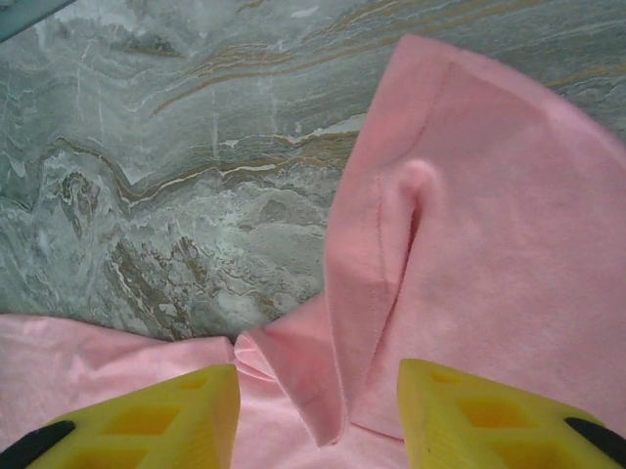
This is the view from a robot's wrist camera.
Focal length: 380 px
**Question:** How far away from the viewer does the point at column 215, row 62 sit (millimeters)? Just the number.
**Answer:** 197

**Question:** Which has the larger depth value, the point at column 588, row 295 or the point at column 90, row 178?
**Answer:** point at column 90, row 178

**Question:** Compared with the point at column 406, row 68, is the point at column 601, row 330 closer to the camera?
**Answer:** yes

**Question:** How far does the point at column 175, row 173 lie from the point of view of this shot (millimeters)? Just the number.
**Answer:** 222

